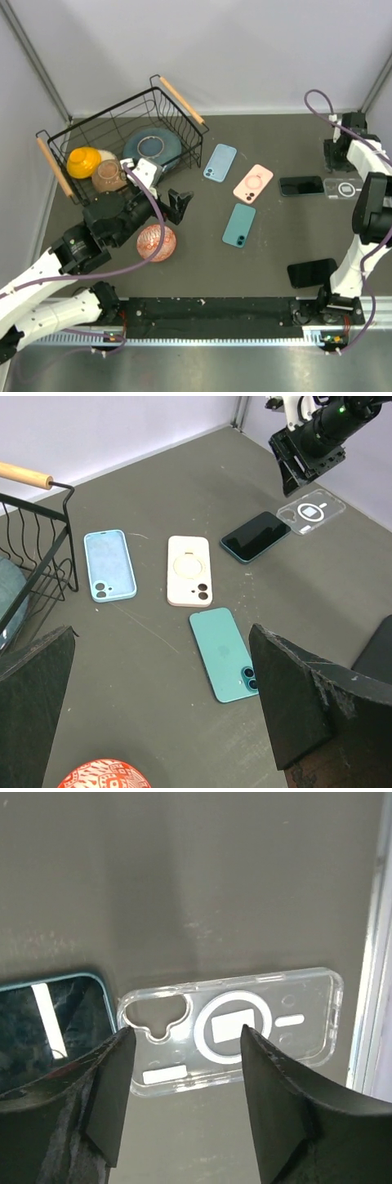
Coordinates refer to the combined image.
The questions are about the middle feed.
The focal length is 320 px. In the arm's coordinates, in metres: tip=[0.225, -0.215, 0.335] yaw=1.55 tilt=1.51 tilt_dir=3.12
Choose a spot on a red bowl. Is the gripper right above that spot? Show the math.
Red bowl: pixel (103, 773)
Where the gripper would land: (152, 757)
Offset right in the picture ≈ -0.053 m
Offset up in the picture ≈ -0.026 m
Picture right, in the arm's axes = (cos(yaw), sin(yaw)) = (cos(1.55), sin(1.55)) = (0.021, 1.000)
Picture up, in the arm's axes = (-sin(yaw), cos(yaw)) = (-1.000, 0.021)
Move = offset right × picture right + offset up × picture up = -0.053 × (0.021, 1.000) + (-0.026) × (-1.000, 0.021) = (0.025, -0.054) m
New position = tip + move = (0.225, -0.215) + (0.025, -0.054) = (0.250, -0.269) m
Distance to move = √(0.025² + (-0.054)²) = 0.060 m
Lined up (within 0.02 m)? 0.060 ≥ 0.02, so no
